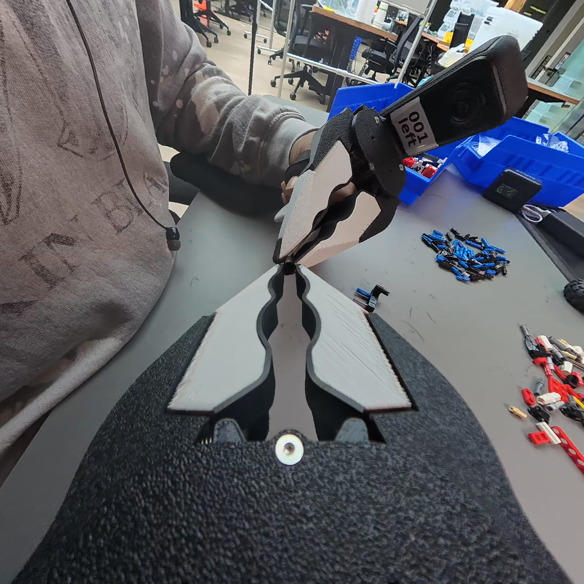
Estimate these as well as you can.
Of the two, the grey table at pixel (411, 316) and the small black round pin at pixel (289, 269), which is closest to the camera?
The small black round pin.
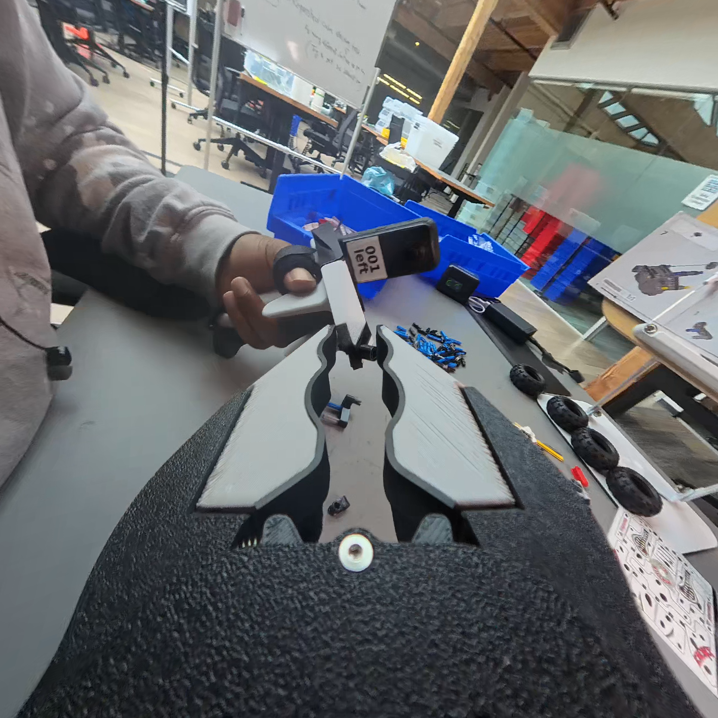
Of the two, the small blue-and-black assembly at pixel (339, 414) and the spot at pixel (641, 179), which is closest to the camera?
The small blue-and-black assembly at pixel (339, 414).
